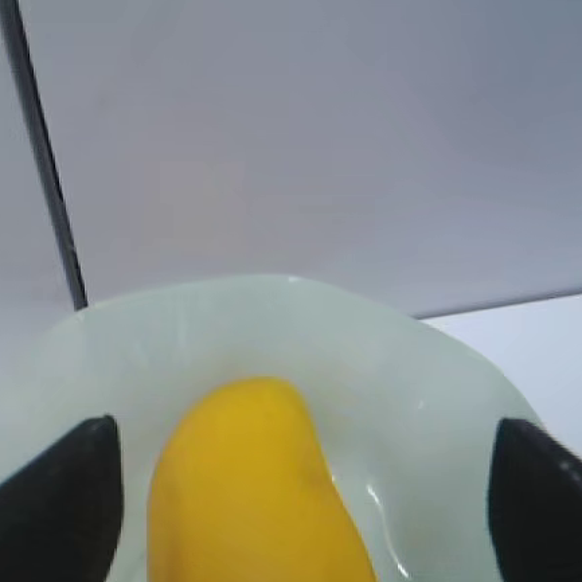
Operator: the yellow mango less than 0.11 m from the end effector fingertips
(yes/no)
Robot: yes
